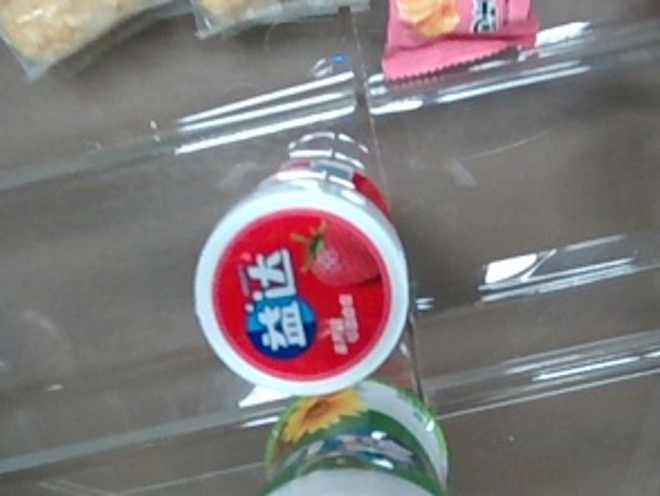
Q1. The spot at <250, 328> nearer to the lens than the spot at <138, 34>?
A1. yep

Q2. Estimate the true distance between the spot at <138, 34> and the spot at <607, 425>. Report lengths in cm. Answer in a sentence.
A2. My estimate is 27.2 centimeters.

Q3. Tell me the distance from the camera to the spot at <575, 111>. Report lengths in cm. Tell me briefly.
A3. 37.1 centimeters.

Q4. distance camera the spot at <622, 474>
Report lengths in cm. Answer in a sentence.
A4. I'd say 39.8 centimeters.

